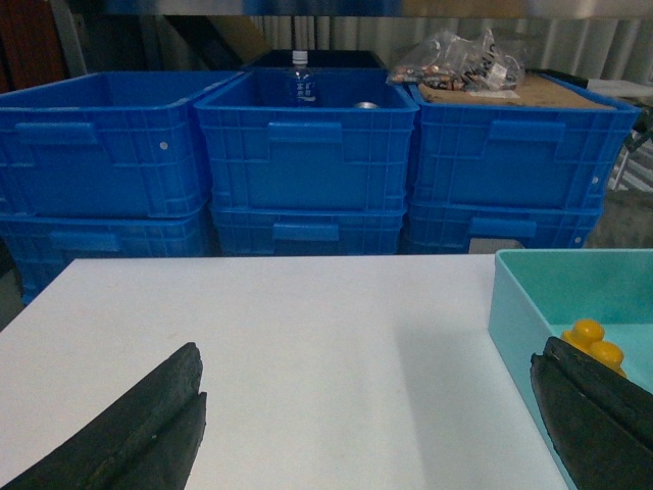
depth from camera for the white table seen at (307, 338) 476 millimeters.
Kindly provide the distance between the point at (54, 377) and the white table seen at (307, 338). 265 millimeters.
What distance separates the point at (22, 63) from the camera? 859 millimeters.
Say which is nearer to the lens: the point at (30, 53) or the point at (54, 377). The point at (54, 377).
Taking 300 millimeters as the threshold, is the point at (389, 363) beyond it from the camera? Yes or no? Yes.
